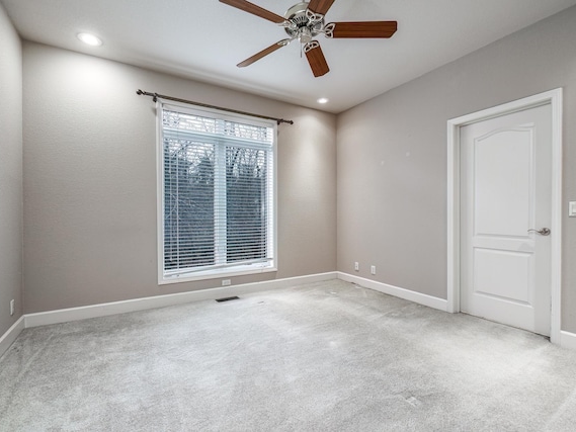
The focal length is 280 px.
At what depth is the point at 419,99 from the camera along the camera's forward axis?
3.57 metres

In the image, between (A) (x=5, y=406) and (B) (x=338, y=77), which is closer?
(A) (x=5, y=406)

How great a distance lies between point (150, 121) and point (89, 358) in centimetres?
254

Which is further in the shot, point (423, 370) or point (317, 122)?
point (317, 122)

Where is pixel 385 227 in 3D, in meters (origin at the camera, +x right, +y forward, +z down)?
(1.39, 4.05, 0.16)

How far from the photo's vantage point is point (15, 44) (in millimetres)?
2585

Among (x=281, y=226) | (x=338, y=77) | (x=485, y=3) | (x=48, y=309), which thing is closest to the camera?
(x=485, y=3)

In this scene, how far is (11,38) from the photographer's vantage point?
8.17 ft

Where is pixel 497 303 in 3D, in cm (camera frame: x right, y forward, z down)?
(218, 297, 91)

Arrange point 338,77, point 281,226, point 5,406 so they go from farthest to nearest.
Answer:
1. point 281,226
2. point 338,77
3. point 5,406

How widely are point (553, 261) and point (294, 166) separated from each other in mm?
3184

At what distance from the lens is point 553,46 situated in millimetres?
2477

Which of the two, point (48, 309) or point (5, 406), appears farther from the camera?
point (48, 309)

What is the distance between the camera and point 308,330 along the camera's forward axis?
9.01ft

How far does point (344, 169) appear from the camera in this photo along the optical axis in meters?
4.75

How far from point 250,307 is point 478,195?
9.48ft

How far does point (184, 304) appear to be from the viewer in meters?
3.53

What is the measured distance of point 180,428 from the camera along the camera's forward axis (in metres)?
1.47

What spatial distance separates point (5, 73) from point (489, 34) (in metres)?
4.40

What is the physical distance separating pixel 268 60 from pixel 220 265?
2.62 meters

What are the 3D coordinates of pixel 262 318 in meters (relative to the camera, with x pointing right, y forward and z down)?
(-0.28, 3.08, 1.12)

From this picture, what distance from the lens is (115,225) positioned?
317cm

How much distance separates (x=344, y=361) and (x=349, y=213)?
2.81 meters
